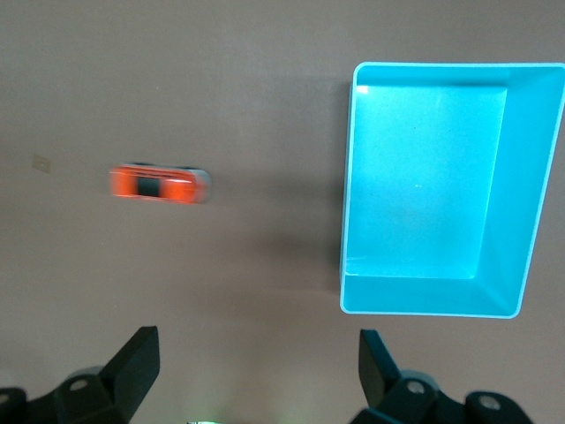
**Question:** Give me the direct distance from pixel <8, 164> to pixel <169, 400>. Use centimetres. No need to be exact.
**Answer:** Around 49 centimetres

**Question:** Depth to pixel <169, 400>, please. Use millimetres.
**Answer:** Around 635 millimetres

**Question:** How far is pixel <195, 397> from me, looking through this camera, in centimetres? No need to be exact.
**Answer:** Around 63 centimetres

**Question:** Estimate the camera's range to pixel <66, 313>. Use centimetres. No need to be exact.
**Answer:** Around 60 centimetres

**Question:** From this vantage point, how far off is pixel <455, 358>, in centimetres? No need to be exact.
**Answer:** Around 58 centimetres

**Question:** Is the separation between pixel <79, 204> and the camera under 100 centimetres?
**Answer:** Yes

